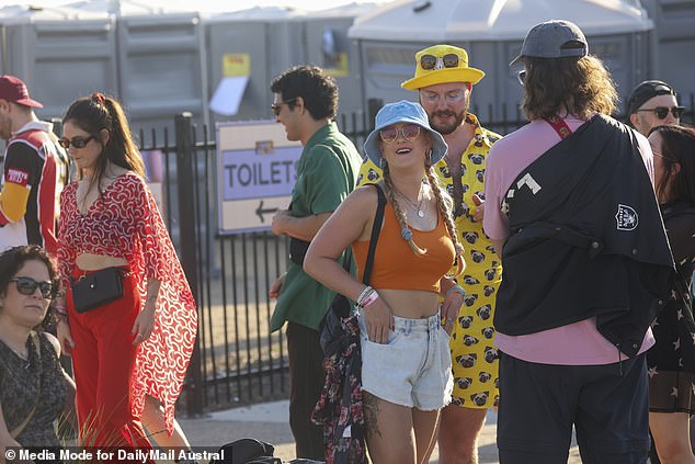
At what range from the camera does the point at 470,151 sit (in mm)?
10438

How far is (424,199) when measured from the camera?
31.4ft

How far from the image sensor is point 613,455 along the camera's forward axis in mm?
8173

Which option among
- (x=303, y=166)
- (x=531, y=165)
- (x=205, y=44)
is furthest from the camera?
(x=205, y=44)

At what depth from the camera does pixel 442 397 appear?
938cm

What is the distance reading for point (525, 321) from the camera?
8.13 metres

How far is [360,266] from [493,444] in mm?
4747

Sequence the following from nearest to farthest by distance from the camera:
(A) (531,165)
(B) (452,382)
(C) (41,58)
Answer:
1. (A) (531,165)
2. (B) (452,382)
3. (C) (41,58)

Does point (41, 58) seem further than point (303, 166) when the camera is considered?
Yes

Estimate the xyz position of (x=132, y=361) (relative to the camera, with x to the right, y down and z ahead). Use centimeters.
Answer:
(-87, 53, 1092)

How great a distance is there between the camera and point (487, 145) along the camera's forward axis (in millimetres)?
10498

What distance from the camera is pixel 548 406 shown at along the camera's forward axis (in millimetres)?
8173

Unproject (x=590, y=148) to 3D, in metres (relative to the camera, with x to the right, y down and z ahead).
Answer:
(0.72, -0.25, 8.03)

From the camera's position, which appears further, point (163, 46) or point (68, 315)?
point (163, 46)

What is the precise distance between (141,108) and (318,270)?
16321 mm

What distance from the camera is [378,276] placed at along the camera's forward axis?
30.2ft

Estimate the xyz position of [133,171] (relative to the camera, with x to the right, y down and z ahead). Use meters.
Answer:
(-0.88, -0.25, 11.07)

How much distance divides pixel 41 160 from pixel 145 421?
219 cm

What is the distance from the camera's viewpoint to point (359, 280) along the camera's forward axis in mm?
9249

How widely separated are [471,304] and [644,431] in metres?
1.98

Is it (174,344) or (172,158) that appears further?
(172,158)

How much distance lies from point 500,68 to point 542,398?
14181 mm

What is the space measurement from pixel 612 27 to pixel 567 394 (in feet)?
48.3
